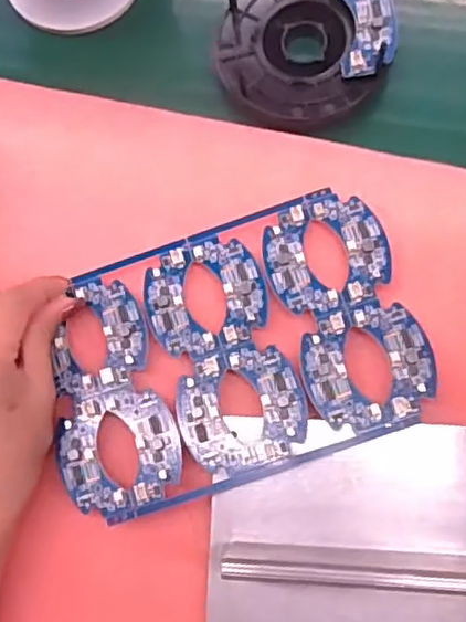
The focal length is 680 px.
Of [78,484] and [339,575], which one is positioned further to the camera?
[78,484]

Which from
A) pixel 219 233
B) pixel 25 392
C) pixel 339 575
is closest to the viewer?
pixel 339 575

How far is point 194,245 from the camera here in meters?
0.382

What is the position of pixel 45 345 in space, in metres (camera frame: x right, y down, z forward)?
(-0.100, 0.019, 0.360)

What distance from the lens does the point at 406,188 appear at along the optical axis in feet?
1.256

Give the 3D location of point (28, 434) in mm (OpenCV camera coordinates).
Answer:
(-104, 63, 341)

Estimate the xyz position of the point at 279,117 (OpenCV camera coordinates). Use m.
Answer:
(0.027, -0.111, 0.402)

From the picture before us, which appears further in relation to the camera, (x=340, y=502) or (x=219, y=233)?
(x=219, y=233)

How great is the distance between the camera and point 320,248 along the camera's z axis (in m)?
0.374

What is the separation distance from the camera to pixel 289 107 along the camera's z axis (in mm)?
401

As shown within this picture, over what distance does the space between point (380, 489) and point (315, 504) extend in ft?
0.113

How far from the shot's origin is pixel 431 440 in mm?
351

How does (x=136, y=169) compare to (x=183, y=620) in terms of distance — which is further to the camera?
(x=136, y=169)

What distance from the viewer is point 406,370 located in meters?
0.349

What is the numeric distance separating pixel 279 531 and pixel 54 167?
0.821 ft

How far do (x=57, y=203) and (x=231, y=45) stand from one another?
139 mm

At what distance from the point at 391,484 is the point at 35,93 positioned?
310 millimetres

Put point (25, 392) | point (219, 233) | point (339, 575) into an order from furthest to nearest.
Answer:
point (219, 233)
point (25, 392)
point (339, 575)

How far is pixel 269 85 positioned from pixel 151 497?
24.4cm

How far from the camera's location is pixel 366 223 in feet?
1.227

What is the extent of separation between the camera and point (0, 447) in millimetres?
331

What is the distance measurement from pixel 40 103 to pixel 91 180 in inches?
2.34

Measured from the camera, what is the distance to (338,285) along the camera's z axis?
367 mm
